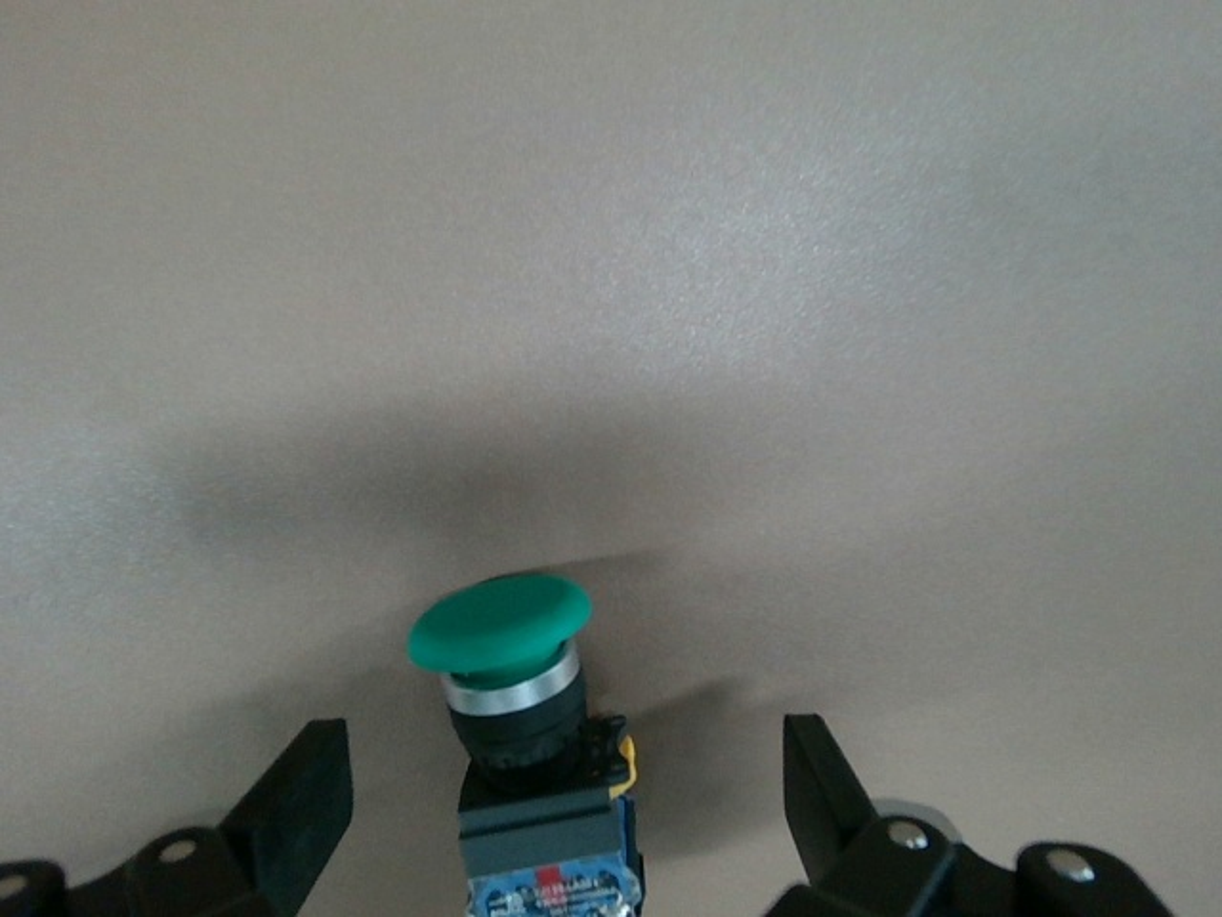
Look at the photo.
In real life, the green cap is about four centimetres long.
From the lens, the green cap is about sixteen centimetres away.
